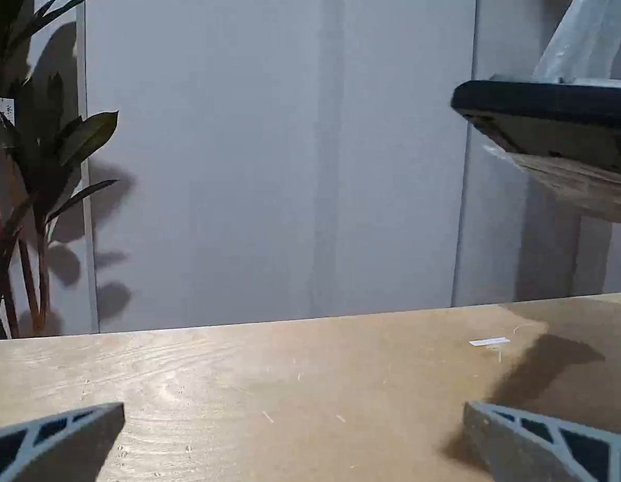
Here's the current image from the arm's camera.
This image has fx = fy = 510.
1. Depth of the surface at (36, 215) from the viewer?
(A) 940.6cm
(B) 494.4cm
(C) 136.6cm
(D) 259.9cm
C
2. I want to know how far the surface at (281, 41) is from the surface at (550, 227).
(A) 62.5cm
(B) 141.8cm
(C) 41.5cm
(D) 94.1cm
B
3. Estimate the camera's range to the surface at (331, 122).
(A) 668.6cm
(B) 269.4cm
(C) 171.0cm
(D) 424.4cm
C
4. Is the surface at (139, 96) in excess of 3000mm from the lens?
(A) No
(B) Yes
A
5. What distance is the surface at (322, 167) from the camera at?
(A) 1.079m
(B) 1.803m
B
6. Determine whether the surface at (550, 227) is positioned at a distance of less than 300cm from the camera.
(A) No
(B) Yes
B
